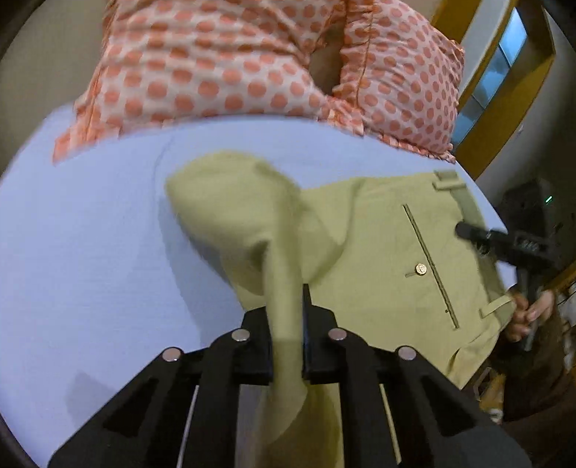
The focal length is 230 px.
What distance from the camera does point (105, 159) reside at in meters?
0.191

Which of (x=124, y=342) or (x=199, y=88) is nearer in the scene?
(x=124, y=342)

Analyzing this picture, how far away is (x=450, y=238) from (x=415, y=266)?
80mm

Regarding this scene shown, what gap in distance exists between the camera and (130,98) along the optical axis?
0.675ft

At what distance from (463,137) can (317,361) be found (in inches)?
80.39

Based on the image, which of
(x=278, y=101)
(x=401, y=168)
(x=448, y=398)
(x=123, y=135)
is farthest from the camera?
(x=401, y=168)

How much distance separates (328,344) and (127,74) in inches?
14.54

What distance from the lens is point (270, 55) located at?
29.4 centimetres

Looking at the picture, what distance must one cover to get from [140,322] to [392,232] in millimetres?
234

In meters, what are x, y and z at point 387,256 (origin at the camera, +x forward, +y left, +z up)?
(0.196, -0.092, -0.021)

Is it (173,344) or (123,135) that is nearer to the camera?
(173,344)

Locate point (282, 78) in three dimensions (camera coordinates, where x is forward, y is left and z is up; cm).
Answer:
(30.1, 1.0, 24.9)

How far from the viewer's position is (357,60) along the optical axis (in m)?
0.369

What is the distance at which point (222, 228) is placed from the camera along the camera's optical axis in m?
0.130

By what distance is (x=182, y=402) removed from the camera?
5.1 cm

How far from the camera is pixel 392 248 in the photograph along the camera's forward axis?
20.2cm

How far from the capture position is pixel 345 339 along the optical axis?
7.4 cm

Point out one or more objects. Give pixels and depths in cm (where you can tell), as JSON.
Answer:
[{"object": "white bed sheet", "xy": [87, 252]}, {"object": "khaki pants", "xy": [382, 249], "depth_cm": 20.0}]
